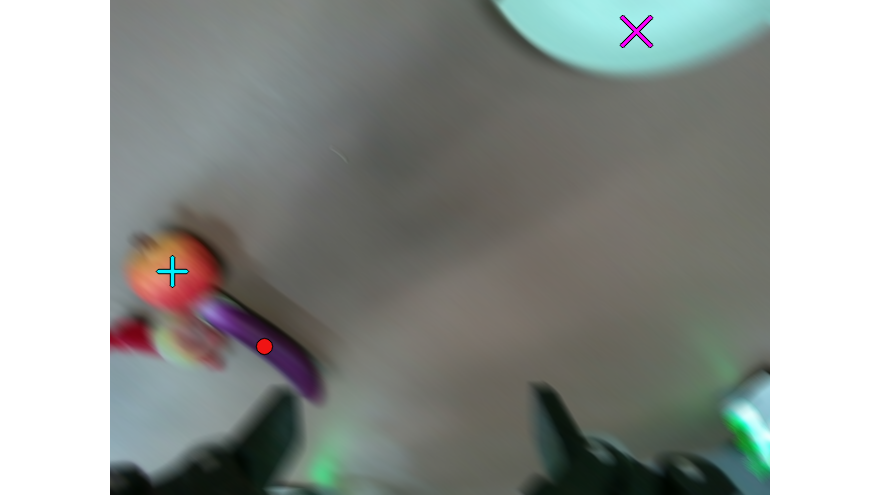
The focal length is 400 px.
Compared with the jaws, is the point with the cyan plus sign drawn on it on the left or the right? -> left
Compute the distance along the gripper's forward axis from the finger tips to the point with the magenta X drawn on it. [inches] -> 4.2 inches
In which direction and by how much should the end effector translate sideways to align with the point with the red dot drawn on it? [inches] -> left by 8.0 inches
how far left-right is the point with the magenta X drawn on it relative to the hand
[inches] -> right by 5.3 inches
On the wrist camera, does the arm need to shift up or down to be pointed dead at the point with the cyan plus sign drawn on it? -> up
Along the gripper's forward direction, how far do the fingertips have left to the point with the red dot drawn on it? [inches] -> 12.4 inches
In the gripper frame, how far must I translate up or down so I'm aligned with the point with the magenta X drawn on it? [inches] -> up by 7.3 inches
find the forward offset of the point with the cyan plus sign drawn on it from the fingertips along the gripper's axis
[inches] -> 8.6 inches
